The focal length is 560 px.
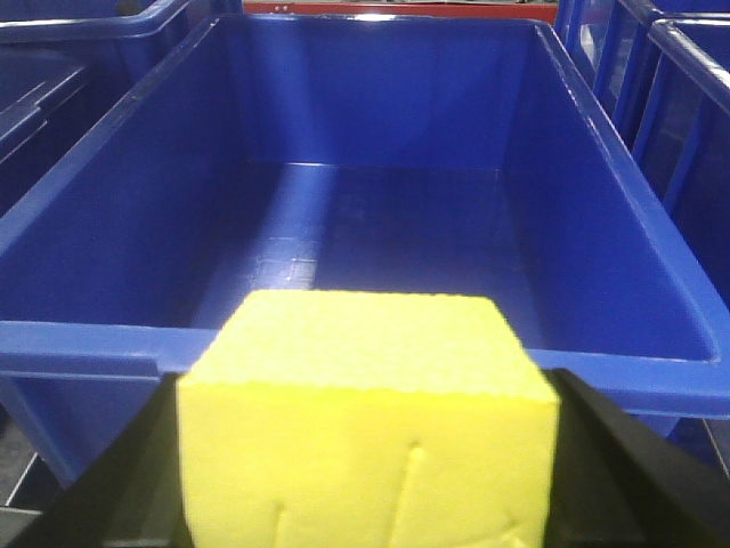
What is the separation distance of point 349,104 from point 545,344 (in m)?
0.344

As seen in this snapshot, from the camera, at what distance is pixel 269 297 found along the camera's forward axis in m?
0.102

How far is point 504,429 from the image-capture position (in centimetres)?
7.4

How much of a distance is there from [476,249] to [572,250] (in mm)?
150

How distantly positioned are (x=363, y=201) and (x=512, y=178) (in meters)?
0.163

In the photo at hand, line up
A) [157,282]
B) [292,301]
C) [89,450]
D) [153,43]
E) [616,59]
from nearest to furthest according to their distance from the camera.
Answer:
[292,301] < [89,450] < [157,282] < [153,43] < [616,59]

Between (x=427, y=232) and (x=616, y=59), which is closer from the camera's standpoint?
(x=427, y=232)

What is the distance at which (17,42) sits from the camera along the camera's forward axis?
1.679 feet

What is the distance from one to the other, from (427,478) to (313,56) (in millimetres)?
591

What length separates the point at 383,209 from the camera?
2.010 feet

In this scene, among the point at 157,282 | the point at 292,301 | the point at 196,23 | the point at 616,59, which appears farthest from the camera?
the point at 616,59

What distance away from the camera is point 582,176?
401 mm

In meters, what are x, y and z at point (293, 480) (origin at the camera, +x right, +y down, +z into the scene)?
(-0.009, 0.030, 0.076)

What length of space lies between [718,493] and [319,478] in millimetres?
49

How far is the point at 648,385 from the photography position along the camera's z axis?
0.716ft

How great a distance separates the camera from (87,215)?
0.349 m

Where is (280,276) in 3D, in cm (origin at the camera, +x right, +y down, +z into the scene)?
(-7.8, 1.9, 52.1)

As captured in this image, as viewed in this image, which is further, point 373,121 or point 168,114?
point 373,121

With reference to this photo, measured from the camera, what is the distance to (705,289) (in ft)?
0.858

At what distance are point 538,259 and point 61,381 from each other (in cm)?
37.5

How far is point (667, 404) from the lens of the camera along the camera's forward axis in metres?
0.219

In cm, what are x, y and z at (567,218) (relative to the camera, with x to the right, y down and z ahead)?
(15.3, -2.8, 42.8)

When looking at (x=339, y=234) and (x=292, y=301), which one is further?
(x=339, y=234)
